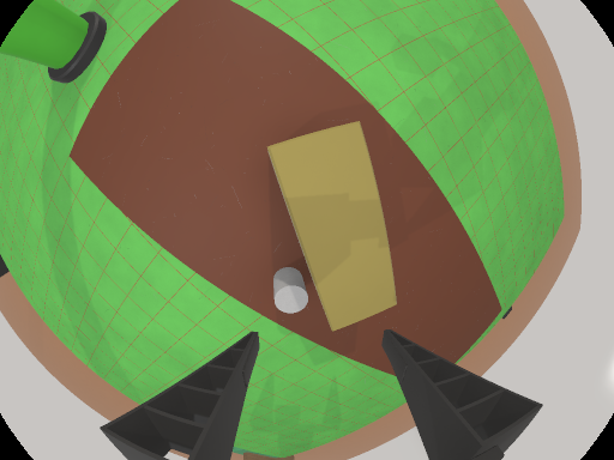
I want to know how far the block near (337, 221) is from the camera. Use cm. 12.2 centimeters
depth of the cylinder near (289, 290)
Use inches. 6.8 inches
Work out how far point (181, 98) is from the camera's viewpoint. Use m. 0.146 meters
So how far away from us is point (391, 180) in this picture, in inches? 7.7 inches
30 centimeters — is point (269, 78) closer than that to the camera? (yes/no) yes
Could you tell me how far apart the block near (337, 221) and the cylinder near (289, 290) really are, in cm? 8.1 centimeters
